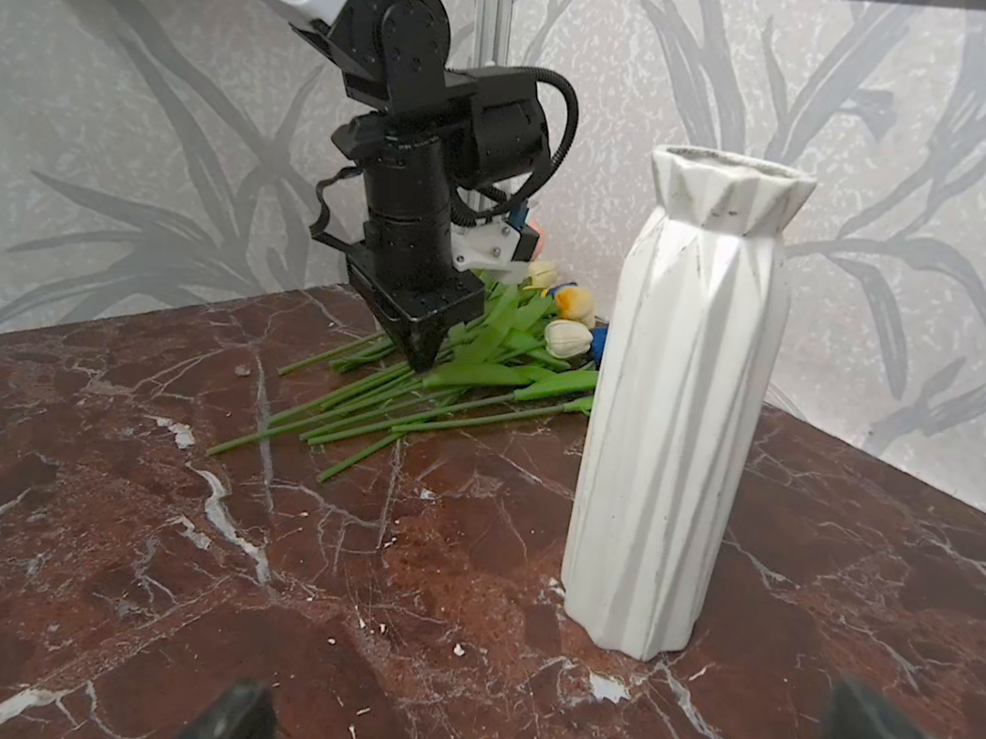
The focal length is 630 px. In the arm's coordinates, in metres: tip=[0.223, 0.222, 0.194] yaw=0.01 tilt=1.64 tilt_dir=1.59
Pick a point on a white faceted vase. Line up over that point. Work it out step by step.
White faceted vase: at (698, 313)
Spot straight below the gripper: below the picture
Gap right in the picture ≈ 0.072 m
Gap up in the picture ≈ 0.192 m
Picture right, in the arm's axes = (cos(yaw), sin(yaw)) = (cos(0.01), sin(0.01)) = (1.000, 0.010)
Picture up, in the arm's axes = (-sin(yaw), cos(yaw)) = (-0.010, 1.000)
Move = gap right × picture right + gap up × picture up = 0.072 × (1.000, 0.010) + 0.192 × (-0.010, 1.000) = (0.070, 0.193) m
Target = tip + move = (0.223, 0.222) + (0.070, 0.193) = (0.293, 0.415) m
Length of the move = √(0.070² + 0.193²) = 0.205 m
Already lined up (within 0.02 m)? 0.205 ≥ 0.02, so no
